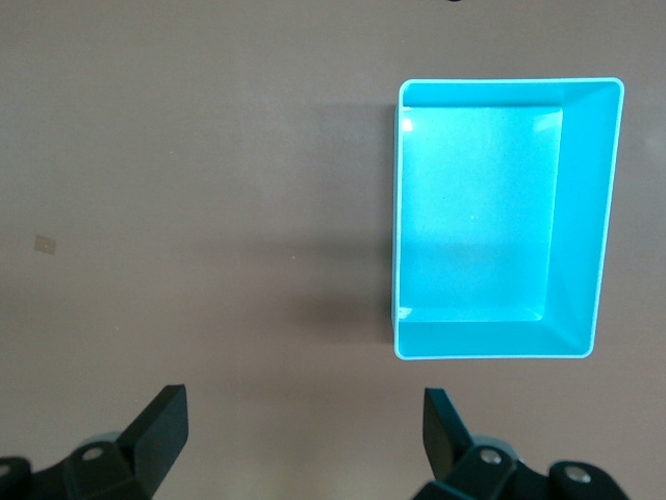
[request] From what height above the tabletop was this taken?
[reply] 555 mm.
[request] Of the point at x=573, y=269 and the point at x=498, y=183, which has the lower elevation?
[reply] The point at x=498, y=183.
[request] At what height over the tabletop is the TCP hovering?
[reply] 404 mm.
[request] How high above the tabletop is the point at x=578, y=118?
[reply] 28 mm.
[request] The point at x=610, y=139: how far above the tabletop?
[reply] 83 mm.
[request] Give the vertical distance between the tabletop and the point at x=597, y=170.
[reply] 67 mm.
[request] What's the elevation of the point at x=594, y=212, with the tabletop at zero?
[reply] 71 mm.
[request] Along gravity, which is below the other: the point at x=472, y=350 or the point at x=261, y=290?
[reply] The point at x=261, y=290.
